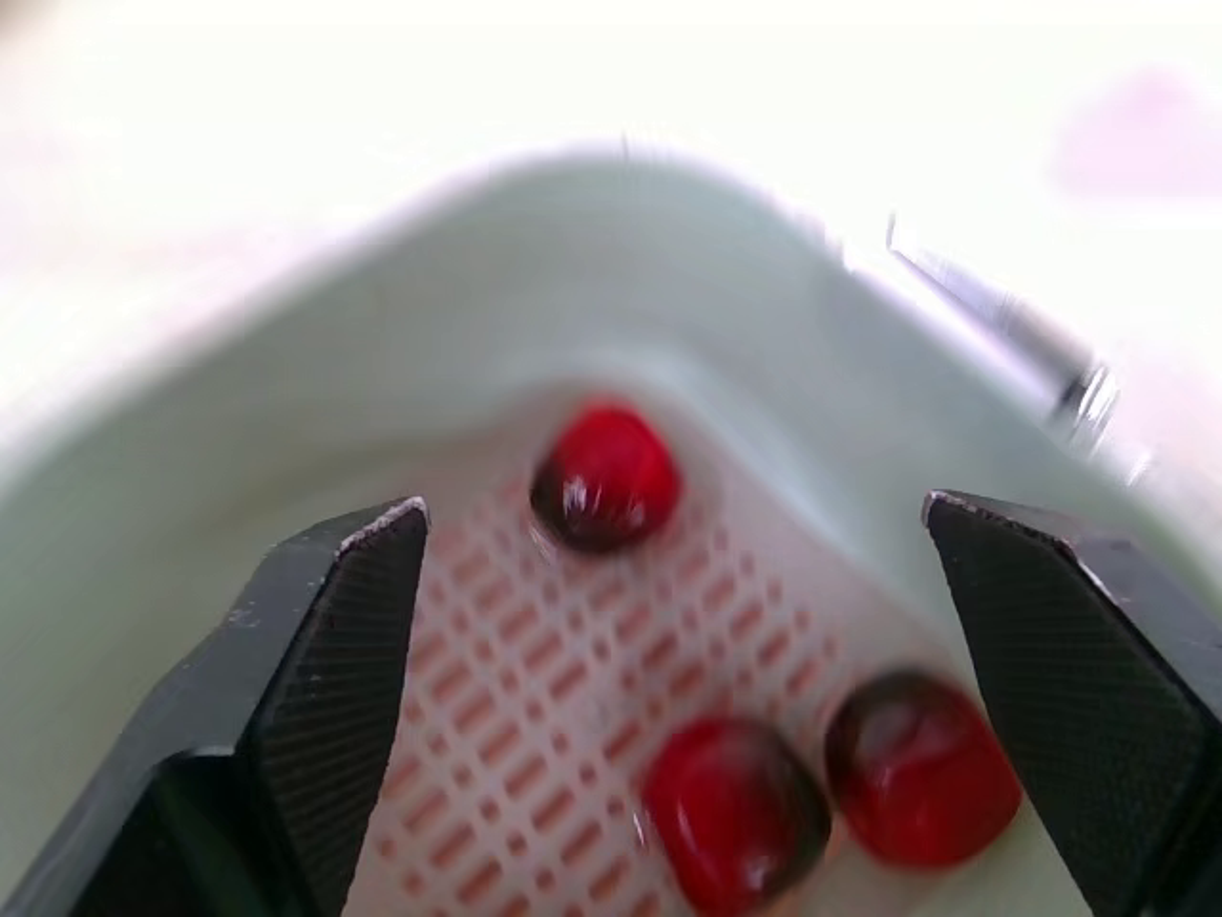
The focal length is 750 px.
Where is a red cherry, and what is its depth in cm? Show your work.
Location: (739, 816)
Opposite edges: (667, 851), (803, 766)
Size in the image = √((803 − 667)² + (851 − 766)²) = 160 px
Physical size ≈ 2.8 cm
Distance = focal length × physical size / size in the image = 750 × 2.8 / 160 = 13.1 cm
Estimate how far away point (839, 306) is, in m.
0.124
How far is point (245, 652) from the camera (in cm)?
6.0
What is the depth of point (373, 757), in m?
0.075
